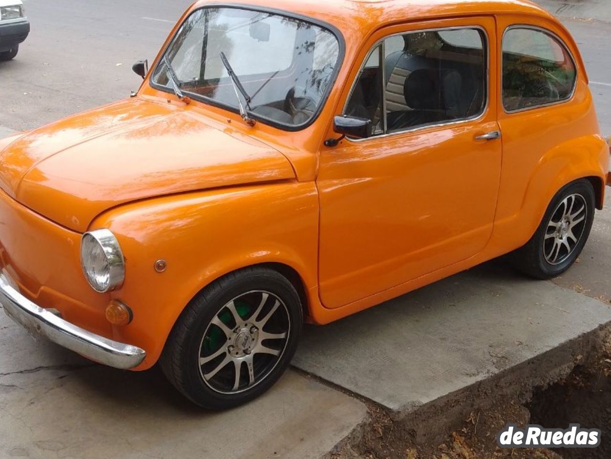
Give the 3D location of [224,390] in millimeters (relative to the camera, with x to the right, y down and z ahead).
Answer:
(-377, 746, 3424)

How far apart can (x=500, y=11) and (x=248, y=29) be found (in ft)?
4.67

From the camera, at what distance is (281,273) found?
3.52 meters

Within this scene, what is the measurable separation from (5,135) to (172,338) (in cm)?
527

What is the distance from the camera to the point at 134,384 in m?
3.62

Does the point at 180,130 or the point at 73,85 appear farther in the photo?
the point at 73,85

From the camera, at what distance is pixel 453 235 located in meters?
4.14

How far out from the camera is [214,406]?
3398 millimetres

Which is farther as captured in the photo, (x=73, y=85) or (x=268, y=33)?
(x=73, y=85)

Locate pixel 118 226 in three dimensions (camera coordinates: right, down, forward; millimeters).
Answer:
(-747, -13, 2951)

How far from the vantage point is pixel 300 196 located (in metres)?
3.37

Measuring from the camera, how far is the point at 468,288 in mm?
4793

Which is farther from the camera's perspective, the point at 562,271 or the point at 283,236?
the point at 562,271

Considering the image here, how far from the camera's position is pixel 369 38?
141 inches

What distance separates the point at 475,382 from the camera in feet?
12.4

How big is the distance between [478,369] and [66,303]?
211 cm

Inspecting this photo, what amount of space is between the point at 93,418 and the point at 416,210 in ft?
6.19

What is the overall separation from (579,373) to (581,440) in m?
0.39

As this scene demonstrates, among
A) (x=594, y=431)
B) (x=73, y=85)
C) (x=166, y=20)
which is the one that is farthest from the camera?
(x=166, y=20)

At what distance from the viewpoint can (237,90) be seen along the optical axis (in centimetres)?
378

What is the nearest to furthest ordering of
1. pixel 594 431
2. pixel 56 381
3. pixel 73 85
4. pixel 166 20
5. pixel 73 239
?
pixel 73 239 → pixel 56 381 → pixel 594 431 → pixel 73 85 → pixel 166 20

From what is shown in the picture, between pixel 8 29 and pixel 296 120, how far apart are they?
870 centimetres

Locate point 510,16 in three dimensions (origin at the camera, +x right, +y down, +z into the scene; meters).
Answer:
(1.18, -1.22, 4.23)
